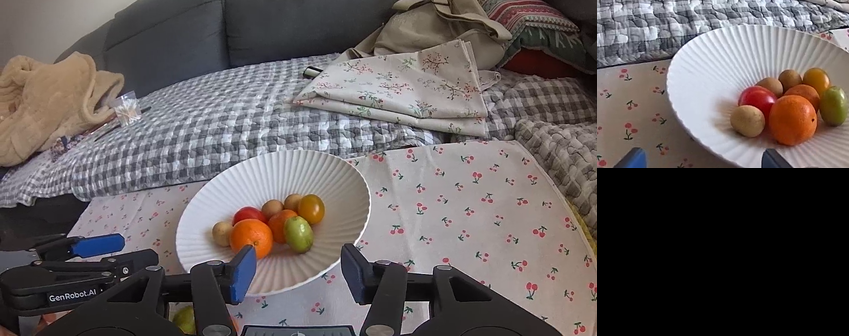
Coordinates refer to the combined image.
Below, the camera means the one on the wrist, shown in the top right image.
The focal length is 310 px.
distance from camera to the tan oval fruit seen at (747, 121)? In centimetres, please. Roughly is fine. 25 centimetres
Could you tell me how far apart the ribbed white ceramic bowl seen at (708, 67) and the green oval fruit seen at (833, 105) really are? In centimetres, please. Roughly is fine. 13 centimetres
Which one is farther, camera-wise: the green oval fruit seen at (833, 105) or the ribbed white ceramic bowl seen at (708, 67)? the ribbed white ceramic bowl
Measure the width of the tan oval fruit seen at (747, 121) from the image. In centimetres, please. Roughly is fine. 3 centimetres
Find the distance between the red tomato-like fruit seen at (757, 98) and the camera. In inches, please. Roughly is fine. 11 inches
